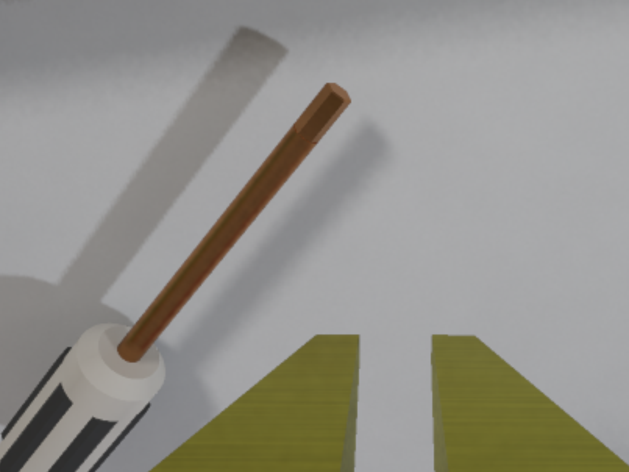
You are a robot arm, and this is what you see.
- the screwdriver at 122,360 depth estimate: 15.9 centimetres.
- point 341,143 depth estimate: 14.3 centimetres.
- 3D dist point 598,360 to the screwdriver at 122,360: 10.1 centimetres.
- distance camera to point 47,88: 14.5 centimetres.
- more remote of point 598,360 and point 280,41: Point 598,360.
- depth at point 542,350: 16.2 centimetres.
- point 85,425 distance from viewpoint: 16.0 centimetres.
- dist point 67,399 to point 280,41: 8.3 centimetres.
